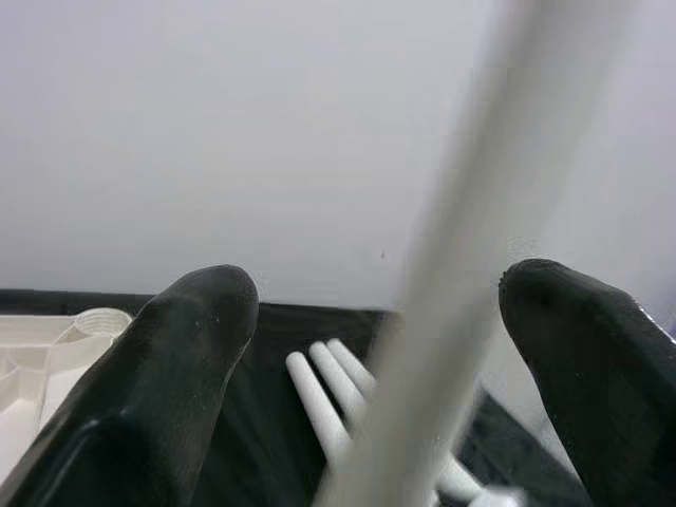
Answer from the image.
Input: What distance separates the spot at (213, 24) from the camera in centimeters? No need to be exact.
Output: Estimated at 49cm.
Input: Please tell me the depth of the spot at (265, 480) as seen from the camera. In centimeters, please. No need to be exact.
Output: Somewhere near 42cm.
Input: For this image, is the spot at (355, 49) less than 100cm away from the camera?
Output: Yes.
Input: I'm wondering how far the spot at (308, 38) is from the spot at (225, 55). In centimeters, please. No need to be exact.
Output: Around 11cm, point to point.
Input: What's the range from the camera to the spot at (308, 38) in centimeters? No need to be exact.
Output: Estimated at 54cm.
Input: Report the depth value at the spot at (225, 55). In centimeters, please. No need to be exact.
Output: The spot at (225, 55) sits about 51cm away.
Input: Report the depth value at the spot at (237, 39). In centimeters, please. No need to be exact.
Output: It's roughly 51cm from the lens.
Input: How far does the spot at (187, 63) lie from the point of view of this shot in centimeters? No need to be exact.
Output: 50cm, roughly.
